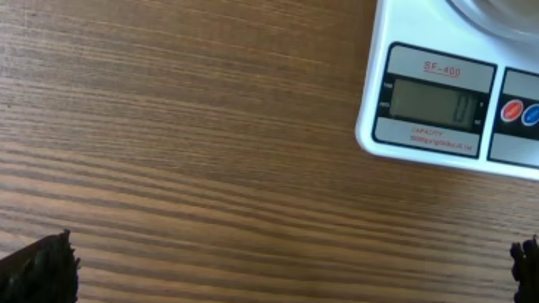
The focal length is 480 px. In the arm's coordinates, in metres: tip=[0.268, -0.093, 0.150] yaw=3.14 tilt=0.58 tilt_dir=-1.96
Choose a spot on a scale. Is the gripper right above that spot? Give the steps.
Scale: at (484, 97)
Spot straight below the gripper: (232, 183)
Offset right in the picture ≈ 0.138 m
Offset up in the picture ≈ 0.049 m
Picture right, in the arm's axes = (cos(yaw), sin(yaw)) = (cos(3.14), sin(3.14)) = (-1.000, 0.002)
Picture up, in the arm's axes = (-sin(yaw), cos(yaw)) = (-0.002, -1.000)
Move = offset right * picture right + offset up * picture up = 0.138 * (-1.000, 0.002) + 0.049 * (-0.002, -1.000) = (-0.138, -0.049) m
Goal = tip + move = (0.268, -0.093) + (-0.138, -0.049) = (0.130, -0.142) m
Distance to move = sqrt((-0.138)^2 + (-0.049)^2) = 0.146 m
Lined up (within 0.02 m)? 0.146 >= 0.02, so no
